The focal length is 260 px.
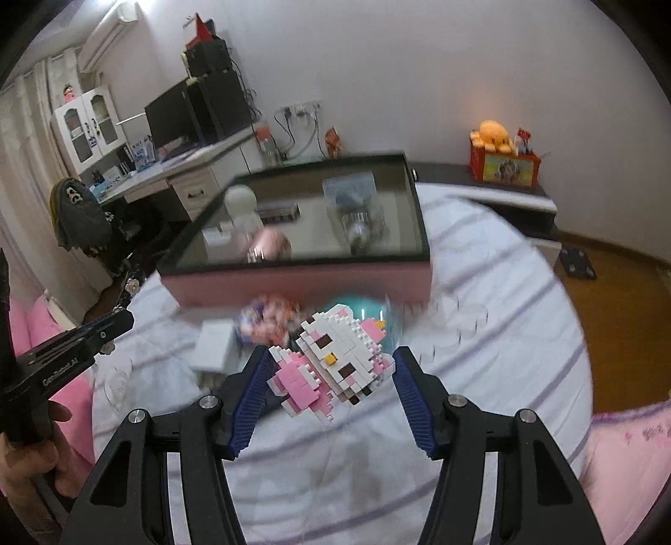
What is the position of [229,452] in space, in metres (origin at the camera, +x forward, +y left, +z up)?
(0.060, 0.030, -0.049)

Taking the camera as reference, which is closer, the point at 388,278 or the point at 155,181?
the point at 388,278

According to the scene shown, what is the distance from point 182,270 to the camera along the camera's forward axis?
0.235 metres

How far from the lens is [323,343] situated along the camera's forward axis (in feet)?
0.349

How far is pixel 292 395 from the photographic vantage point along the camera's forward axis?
9.9 cm

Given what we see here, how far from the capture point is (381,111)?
1.052 m

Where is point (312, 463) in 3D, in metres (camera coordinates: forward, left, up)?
(0.143, 0.012, -0.116)

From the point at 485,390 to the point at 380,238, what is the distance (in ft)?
0.628

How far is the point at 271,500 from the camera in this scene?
0.125m

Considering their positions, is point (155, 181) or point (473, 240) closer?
point (473, 240)

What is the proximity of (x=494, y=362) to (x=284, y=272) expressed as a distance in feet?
0.601

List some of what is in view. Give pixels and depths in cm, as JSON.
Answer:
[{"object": "white adapter", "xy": [214, 348], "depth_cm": 20.4}, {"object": "pink box", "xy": [293, 285], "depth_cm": 22.1}]

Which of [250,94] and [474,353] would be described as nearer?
[474,353]

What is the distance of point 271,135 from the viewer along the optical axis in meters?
1.211

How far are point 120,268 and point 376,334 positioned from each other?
2286 millimetres

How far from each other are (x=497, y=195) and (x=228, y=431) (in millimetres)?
1164

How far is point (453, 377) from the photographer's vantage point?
0.538 feet

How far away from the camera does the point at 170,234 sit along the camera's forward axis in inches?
78.81
